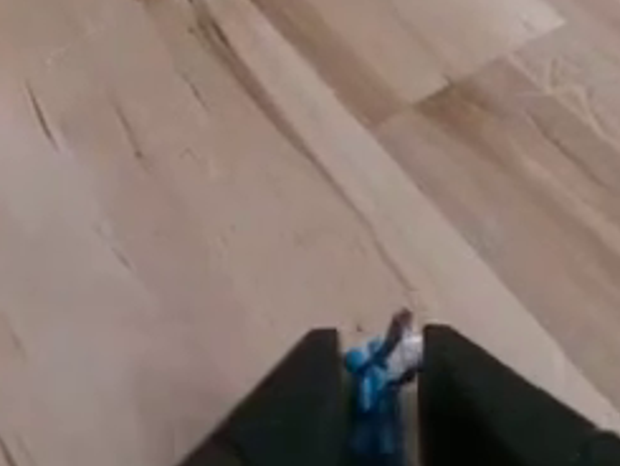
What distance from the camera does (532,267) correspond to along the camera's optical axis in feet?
0.39

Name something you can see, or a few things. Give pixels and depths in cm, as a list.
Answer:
- blue binder clip (373, 373): 10.9 cm

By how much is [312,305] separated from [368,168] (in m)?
0.03

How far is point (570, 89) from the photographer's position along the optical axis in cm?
13.8

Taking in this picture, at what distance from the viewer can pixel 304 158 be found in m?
0.14

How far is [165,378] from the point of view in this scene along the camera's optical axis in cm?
11.5

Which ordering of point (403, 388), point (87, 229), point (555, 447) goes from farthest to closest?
1. point (87, 229)
2. point (403, 388)
3. point (555, 447)

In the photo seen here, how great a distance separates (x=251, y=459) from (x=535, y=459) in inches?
0.94

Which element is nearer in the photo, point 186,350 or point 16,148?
point 186,350

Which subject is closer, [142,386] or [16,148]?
[142,386]

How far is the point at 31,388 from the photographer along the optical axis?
0.12 meters

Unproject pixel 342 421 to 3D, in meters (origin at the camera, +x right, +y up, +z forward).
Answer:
(0.004, -0.020, 0.089)

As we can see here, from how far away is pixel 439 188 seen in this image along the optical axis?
129 mm

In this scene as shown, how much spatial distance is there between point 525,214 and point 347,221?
27 millimetres

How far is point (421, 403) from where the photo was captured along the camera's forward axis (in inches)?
3.94

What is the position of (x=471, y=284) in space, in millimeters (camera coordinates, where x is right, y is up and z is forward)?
(23, -7, 119)

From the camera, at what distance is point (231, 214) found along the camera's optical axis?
130mm

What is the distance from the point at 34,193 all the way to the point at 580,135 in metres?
0.09
